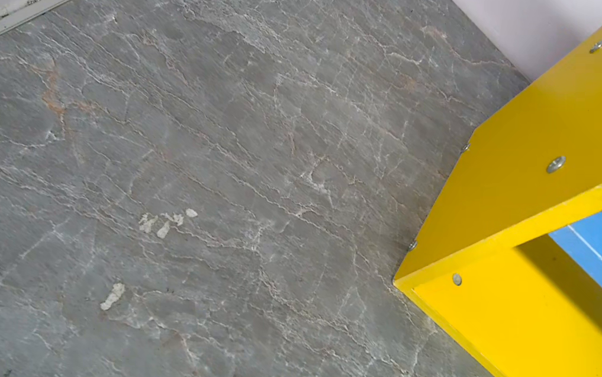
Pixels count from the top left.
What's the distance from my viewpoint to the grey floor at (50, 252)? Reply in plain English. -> In this image, the depth of the grey floor at (50, 252) is roughly 24.0 cm.
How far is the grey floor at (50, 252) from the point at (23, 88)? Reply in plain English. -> The grey floor at (50, 252) and the point at (23, 88) sit about 10.6 cm from each other.
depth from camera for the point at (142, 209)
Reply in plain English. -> In camera coordinates, the point at (142, 209) has a depth of 26.9 cm.
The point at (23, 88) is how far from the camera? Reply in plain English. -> Relative to the camera, the point at (23, 88) sits at a depth of 27.5 cm.
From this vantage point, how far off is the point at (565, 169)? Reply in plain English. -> The point at (565, 169) appears at a camera distance of 20.6 cm.
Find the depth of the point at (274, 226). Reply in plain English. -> The point at (274, 226) is at a depth of 29.7 cm.
